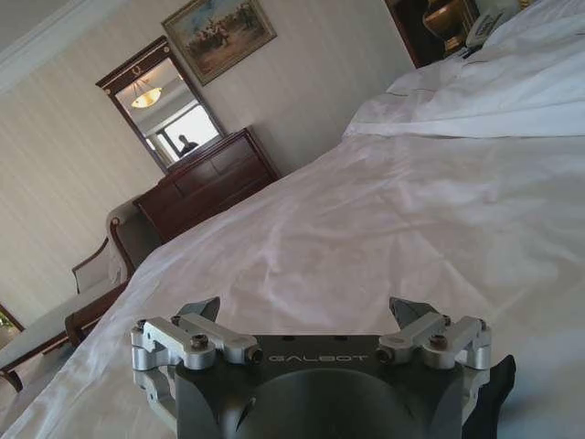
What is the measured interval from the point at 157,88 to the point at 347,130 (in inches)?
89.89

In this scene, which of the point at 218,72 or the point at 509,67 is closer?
the point at 509,67

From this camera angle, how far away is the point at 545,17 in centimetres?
110.9

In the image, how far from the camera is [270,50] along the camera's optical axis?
3.159 metres

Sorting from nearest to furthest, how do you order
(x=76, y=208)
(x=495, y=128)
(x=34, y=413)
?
1. (x=495, y=128)
2. (x=34, y=413)
3. (x=76, y=208)

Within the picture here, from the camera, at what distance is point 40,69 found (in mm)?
3138

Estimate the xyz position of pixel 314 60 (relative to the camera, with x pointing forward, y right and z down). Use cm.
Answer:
(319.3, 23.6, -145.3)

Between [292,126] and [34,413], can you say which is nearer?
[34,413]

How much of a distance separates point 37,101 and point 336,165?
336.1 cm

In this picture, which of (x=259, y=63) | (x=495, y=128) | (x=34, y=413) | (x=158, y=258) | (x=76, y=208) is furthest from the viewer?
(x=76, y=208)

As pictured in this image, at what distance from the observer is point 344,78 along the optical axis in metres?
3.245

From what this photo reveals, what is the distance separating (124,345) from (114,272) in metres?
2.655

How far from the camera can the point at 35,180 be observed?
342.4cm

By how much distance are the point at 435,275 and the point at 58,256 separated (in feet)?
13.530

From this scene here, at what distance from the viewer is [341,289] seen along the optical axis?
502mm

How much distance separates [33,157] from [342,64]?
118.68 inches

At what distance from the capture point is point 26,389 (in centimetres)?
318.6

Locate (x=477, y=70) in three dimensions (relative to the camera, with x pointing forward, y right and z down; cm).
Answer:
(74.7, 39.7, -32.0)

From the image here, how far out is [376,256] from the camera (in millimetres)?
523

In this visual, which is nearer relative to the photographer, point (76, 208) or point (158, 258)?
point (158, 258)

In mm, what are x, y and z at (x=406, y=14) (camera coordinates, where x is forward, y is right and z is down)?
(2981, 988, -1755)

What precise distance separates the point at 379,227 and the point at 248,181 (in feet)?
8.225

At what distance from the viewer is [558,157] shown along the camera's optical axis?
0.455 metres
